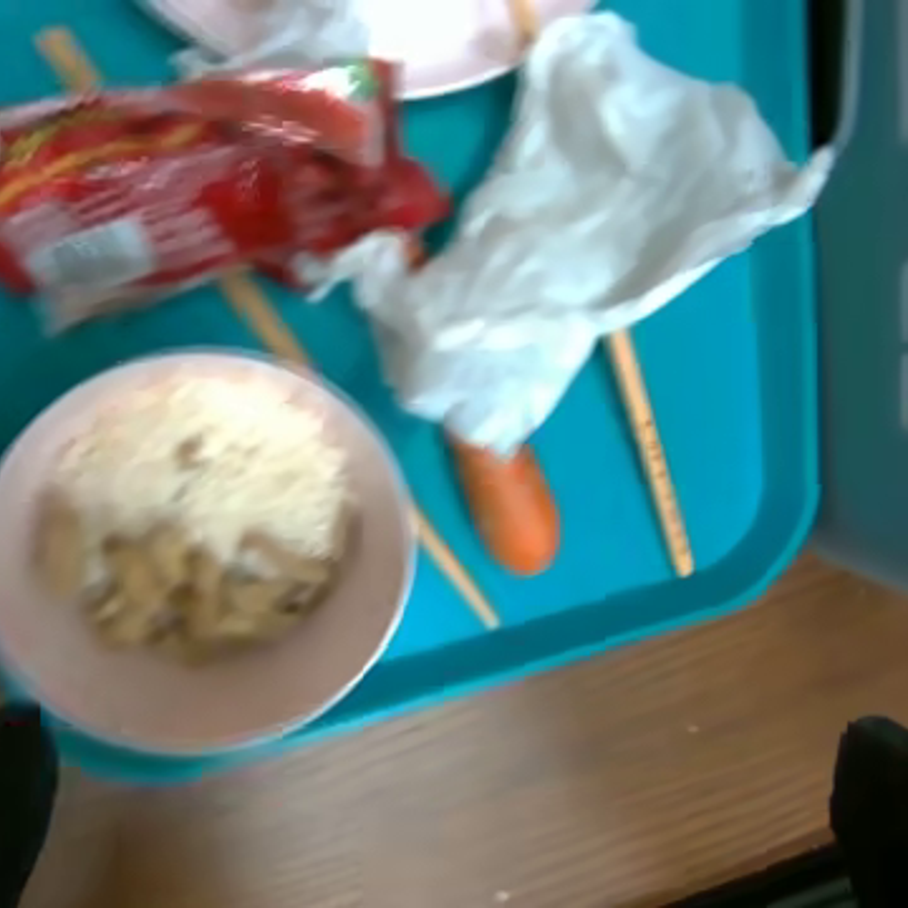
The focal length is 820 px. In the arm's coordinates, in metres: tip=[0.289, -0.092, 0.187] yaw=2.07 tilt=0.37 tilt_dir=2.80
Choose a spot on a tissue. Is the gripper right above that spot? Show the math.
Tissue: at (571, 230)
Going straight down, the gripper lands at: (290, 449)
Error right in the image ≈ 0.069 m
Error up in the image ≈ 0.066 m
Image right, in the arm's axes = (cos(yaw), sin(yaw)) = (cos(2.07), sin(2.07)) = (-0.479, 0.878)
Image up, in the arm's axes = (-sin(yaw), cos(yaw)) = (-0.878, -0.479)
Move = error right × image right + error up × image up = 0.069 × (-0.479, 0.878) + 0.066 × (-0.878, -0.479) = (-0.091, 0.029) m
Goal = tip + move = (0.289, -0.092) + (-0.091, 0.029) = (0.198, -0.063) m
Length of the move = √((-0.091)² + 0.029²) = 0.096 m
Lined up (within 0.02 m)? 0.096 ≥ 0.02, so no
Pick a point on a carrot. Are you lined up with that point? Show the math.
Carrot: at (513, 500)
Going straight down, the gripper lands at: (290, 449)
Error right in the image ≈ 0.073 m
Error up in the image ≈ -0.019 m
Image right, in the arm's axes = (cos(yaw), sin(yaw)) = (cos(2.07), sin(2.07)) = (-0.479, 0.878)
Image up, in the arm's axes = (-sin(yaw), cos(yaw)) = (-0.878, -0.479)
Move = error right × image right + error up × image up = 0.073 × (-0.479, 0.878) + (-0.019) × (-0.878, -0.479) = (-0.018, 0.073) m
Goal = tip + move = (0.289, -0.092) + (-0.018, 0.073) = (0.271, -0.019) m
Length of the move = √((-0.018)² + 0.073²) = 0.075 m
Lined up (within 0.02 m)? 0.075 ≥ 0.02, so no
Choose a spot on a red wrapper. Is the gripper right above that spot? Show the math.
Red wrapper: at (155, 182)
Going straight down, the gripper lands at: (290, 449)
Error right in the image ≈ -0.036 m
Error up in the image ≈ 0.079 m
Image right, in the arm's axes = (cos(yaw), sin(yaw)) = (cos(2.07), sin(2.07)) = (-0.479, 0.878)
Image up, in the arm's axes = (-sin(yaw), cos(yaw)) = (-0.878, -0.479)
Move = error right × image right + error up × image up = -0.036 × (-0.479, 0.878) + 0.079 × (-0.878, -0.479) = (-0.052, -0.069) m
Goal = tip + move = (0.289, -0.092) + (-0.052, -0.069) = (0.237, -0.161) m
Length of the move = √((-0.052)² + (-0.069)²) = 0.086 m
Lined up (within 0.02 m)? 0.086 ≥ 0.02, so no
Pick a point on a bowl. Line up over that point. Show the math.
Bowl: at (220, 720)
Going straight down, the gripper lands at: (290, 449)
Error right in the image ≈ -0.026 m
Error up in the image ≈ -0.078 m
Image right, in the arm's axes = (cos(yaw), sin(yaw)) = (cos(2.07), sin(2.07)) = (-0.479, 0.878)
Image up, in the arm's axes = (-sin(yaw), cos(yaw)) = (-0.878, -0.479)
Move = error right × image right + error up × image up = -0.026 × (-0.479, 0.878) + (-0.078) × (-0.878, -0.479) = (0.081, 0.015) m
Goal = tip + move = (0.289, -0.092) + (0.081, 0.015) = (0.370, -0.077) m
Length of the move = √(0.081² + 0.015²) = 0.082 m
Lined up before the move (within 0.02 m)? 0.082 ≥ 0.02, so no
